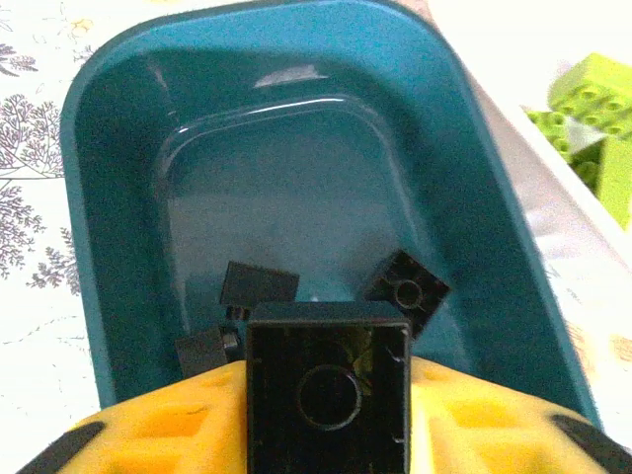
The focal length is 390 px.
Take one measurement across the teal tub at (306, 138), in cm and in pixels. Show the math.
Physical size ~ 16.9 cm
Opposite edges: (70, 198), (520, 212)
Apparent size = sqrt((520 - 70)**2 + (212 - 198)**2) = 450 px
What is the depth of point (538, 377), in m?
0.155
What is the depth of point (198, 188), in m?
0.204
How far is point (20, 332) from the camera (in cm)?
18.3
